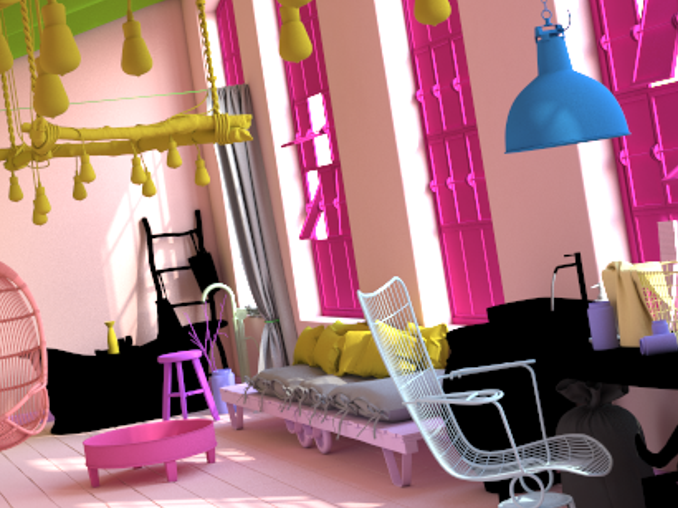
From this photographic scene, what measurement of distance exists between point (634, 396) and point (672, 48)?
171cm

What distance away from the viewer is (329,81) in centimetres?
1059

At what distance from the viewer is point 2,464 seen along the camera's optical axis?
1126cm

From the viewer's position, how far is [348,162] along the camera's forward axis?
10.5 m

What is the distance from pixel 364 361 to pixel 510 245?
157 centimetres

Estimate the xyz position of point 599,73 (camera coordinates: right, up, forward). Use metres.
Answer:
(1.31, 0.92, 7.50)

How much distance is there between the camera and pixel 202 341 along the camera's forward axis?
42.1ft

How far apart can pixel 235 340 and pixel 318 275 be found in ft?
5.06

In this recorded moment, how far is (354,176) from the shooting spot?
1042 cm

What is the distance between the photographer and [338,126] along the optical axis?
1058 cm

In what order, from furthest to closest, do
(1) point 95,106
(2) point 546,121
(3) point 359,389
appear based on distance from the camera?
1. (1) point 95,106
2. (3) point 359,389
3. (2) point 546,121

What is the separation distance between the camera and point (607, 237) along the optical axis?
7.49 metres

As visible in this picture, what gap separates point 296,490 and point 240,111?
4.69 m

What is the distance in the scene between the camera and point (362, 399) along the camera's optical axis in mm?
8685

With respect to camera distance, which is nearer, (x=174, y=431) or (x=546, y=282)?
(x=546, y=282)

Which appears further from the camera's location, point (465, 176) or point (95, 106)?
point (95, 106)

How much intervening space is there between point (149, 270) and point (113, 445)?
4.71m

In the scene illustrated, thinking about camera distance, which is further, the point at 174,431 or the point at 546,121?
the point at 174,431

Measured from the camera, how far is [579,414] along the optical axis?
685 centimetres

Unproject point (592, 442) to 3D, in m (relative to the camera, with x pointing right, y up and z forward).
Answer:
(1.13, -0.83, 6.74)

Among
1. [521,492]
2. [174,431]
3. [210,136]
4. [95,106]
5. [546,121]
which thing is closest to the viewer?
[546,121]

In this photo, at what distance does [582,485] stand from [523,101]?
1806mm

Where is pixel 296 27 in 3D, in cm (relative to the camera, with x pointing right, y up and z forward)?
(-13, 68, 437)
